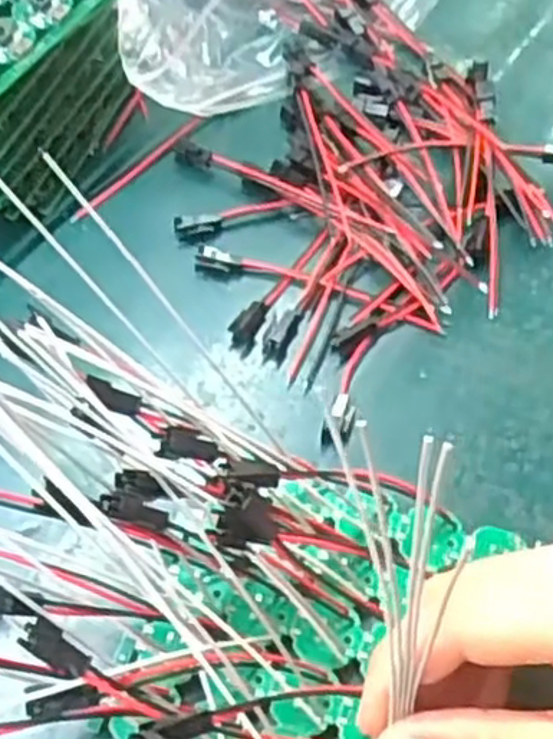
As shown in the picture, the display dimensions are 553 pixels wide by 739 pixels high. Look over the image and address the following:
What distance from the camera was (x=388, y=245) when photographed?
14.96 inches

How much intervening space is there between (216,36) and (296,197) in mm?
102

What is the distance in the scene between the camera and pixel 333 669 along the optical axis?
290 millimetres

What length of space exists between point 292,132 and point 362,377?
12.7 cm

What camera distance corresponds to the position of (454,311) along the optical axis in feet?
1.23

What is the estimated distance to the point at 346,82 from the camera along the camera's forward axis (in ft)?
1.43

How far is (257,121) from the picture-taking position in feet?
1.38

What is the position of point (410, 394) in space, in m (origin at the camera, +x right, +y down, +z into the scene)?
(0.049, 0.010, 0.353)

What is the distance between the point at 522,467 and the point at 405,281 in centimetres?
8.7

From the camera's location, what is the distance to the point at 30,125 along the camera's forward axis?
393 mm

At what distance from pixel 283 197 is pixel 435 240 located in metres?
0.07

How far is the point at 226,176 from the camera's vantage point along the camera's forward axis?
0.41 m

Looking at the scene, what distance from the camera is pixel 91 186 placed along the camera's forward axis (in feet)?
1.35

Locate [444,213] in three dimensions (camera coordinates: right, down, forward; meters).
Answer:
(0.067, -0.061, 0.390)

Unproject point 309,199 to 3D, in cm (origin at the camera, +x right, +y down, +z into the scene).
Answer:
(1.3, -6.8, 39.3)

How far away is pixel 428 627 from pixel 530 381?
151 millimetres

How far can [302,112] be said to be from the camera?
41.6 centimetres
